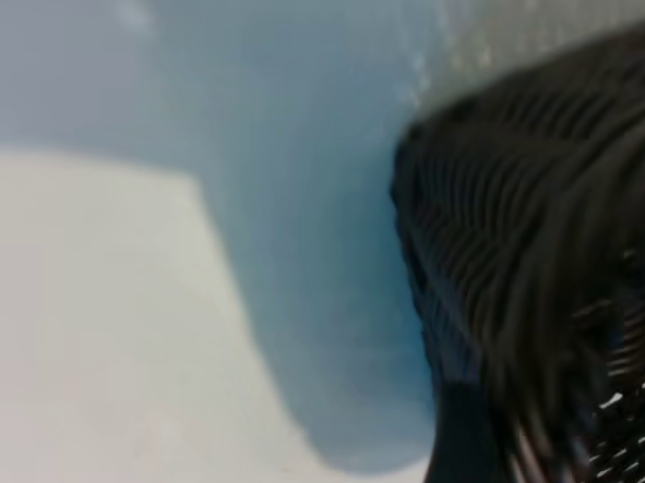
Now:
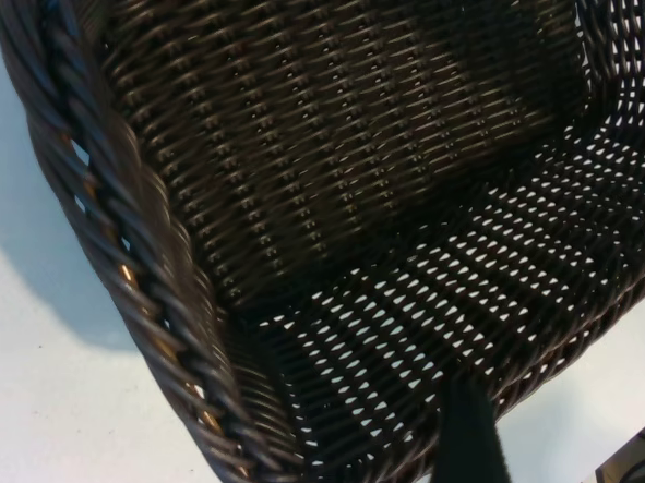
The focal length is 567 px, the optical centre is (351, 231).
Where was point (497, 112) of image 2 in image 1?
out of view
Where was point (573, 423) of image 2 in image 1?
out of view
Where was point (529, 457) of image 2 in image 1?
out of view
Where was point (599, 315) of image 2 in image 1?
out of view
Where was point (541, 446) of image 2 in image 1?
out of view
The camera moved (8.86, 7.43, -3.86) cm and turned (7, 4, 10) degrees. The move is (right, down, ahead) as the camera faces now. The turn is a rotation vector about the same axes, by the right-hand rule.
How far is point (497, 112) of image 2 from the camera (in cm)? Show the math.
Match in image 1: out of view, so can't triangulate
Estimated depth ~ 28.3 cm
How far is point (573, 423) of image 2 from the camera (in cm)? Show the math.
Match in image 1: out of view, so can't triangulate
Estimated depth ~ 40.6 cm
